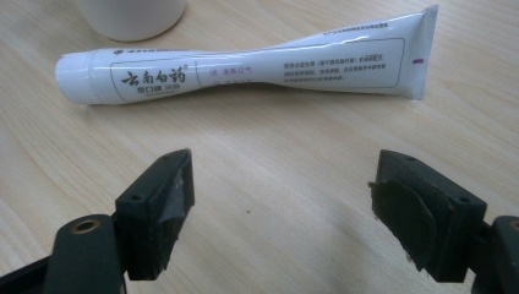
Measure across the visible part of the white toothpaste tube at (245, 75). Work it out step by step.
Physical size ≈ 19.4 cm
Edge pixels: (68, 98), (430, 52)
Size in the image = √((430 - 68)² + (98 - 52)²) = 365 px
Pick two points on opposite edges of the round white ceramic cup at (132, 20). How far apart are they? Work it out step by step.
Physical size ≈ 5.8 cm
Edge pixels: (86, 20), (176, 20)
Size in the image = 176 - 86 = 90 px
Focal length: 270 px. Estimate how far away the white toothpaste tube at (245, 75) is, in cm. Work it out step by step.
Depth = focal length · physical size / size in the image = 270 · 19.4 / 365 = 14.4 cm
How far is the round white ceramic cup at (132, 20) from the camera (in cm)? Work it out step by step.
Depth = focal length · physical size / size in the image = 270 · 5.8 / 90 = 17.4 cm
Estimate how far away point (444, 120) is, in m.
0.15
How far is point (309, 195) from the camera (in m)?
0.13
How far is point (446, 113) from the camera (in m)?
0.15
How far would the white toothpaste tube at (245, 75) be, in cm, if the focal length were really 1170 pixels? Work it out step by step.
Depth = focal length · physical size / size in the image = 1170 · 19.4 / 365 = 62.2 cm
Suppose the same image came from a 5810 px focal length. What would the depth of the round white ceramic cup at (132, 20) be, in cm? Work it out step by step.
Depth = focal length · physical size / size in the image = 5810 · 5.8 / 90 = 374.4 cm
